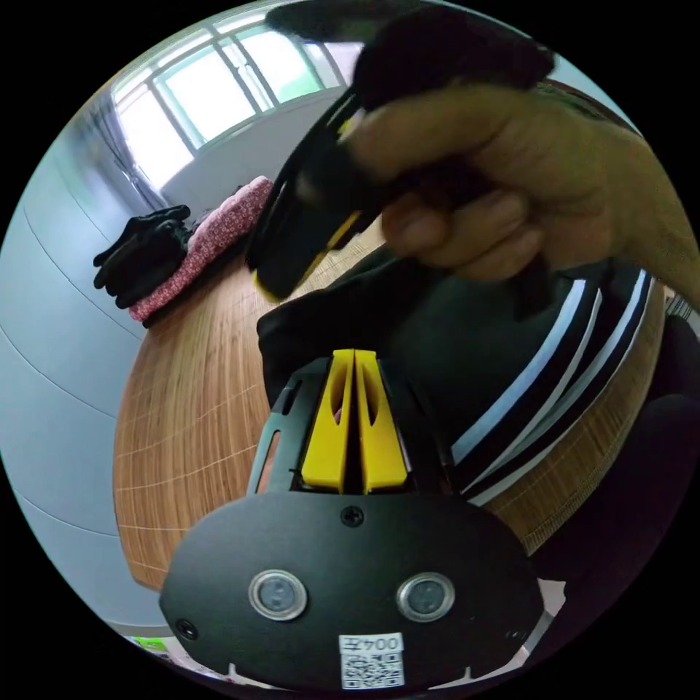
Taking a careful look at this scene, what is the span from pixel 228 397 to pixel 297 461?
0.22 meters

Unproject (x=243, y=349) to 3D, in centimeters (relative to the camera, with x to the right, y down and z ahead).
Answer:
(-15.6, -0.9, 27.1)

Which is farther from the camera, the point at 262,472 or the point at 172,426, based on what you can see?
the point at 172,426

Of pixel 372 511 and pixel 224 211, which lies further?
pixel 224 211

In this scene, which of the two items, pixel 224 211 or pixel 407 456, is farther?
pixel 224 211

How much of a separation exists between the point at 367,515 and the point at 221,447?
230 millimetres

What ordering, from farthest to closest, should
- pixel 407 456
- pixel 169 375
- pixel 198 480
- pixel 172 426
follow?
1. pixel 169 375
2. pixel 172 426
3. pixel 198 480
4. pixel 407 456

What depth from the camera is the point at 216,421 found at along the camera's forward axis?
0.22m

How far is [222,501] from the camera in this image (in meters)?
0.16

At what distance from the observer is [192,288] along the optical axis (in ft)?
1.57

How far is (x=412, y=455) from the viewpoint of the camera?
67 millimetres

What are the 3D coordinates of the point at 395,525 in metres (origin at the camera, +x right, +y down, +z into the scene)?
(0.012, 0.045, 0.043)

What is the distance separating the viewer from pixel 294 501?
4.8 cm

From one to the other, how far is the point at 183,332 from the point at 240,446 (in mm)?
364

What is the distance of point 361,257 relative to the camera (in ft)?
0.98

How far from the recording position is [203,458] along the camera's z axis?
199 mm

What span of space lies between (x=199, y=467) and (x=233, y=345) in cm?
18.2

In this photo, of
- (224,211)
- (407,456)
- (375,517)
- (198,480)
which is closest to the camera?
(375,517)

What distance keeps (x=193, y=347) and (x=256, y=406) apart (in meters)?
0.24

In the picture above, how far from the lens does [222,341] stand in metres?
0.30

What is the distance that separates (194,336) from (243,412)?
0.869ft

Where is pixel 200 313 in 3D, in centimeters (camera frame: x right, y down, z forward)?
(-35.3, -9.9, 39.7)

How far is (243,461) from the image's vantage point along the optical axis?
18.3 centimetres
